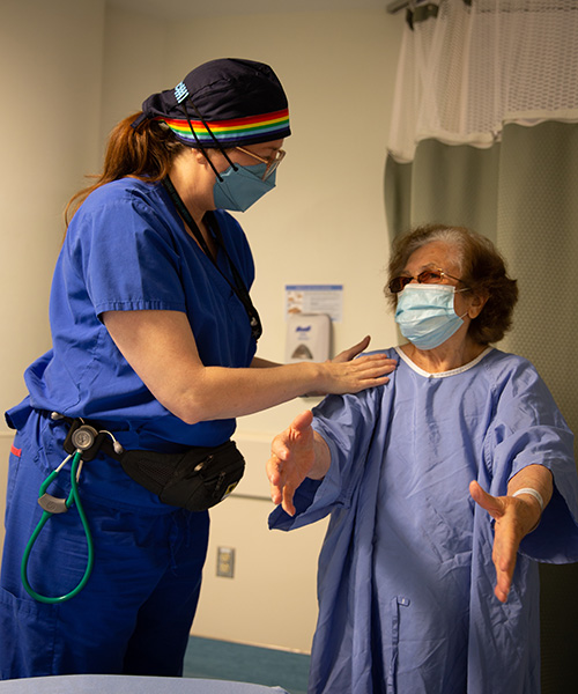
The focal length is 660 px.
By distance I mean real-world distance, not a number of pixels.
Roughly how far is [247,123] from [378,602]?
1031mm

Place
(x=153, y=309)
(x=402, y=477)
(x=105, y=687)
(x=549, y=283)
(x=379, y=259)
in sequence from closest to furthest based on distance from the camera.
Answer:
1. (x=105, y=687)
2. (x=153, y=309)
3. (x=402, y=477)
4. (x=549, y=283)
5. (x=379, y=259)

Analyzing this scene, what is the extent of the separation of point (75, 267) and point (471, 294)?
0.90 meters

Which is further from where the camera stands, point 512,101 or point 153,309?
point 512,101

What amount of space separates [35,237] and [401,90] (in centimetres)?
136

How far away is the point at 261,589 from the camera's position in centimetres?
263

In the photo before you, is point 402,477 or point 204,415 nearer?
point 204,415

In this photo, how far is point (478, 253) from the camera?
62.5 inches

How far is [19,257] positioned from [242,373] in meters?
1.34

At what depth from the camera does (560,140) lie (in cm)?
194

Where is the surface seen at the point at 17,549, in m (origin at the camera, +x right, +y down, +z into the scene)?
(-0.54, 0.40, 1.31)

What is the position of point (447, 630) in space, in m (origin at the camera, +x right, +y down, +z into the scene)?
(0.33, 0.58, 1.36)

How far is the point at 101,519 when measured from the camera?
1286 mm

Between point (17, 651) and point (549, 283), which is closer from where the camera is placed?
point (17, 651)

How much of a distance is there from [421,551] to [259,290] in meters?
1.59

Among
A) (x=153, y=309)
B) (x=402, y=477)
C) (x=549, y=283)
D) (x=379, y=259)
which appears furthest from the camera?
(x=379, y=259)

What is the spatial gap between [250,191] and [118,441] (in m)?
0.58

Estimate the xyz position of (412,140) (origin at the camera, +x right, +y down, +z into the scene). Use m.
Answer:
(0.43, -0.72, 2.32)

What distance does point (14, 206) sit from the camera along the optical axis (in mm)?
2219

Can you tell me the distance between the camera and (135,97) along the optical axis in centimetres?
287

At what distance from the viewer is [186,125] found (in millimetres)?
1311

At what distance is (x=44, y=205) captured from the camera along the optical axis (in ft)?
7.58

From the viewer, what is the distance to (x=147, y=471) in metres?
1.27
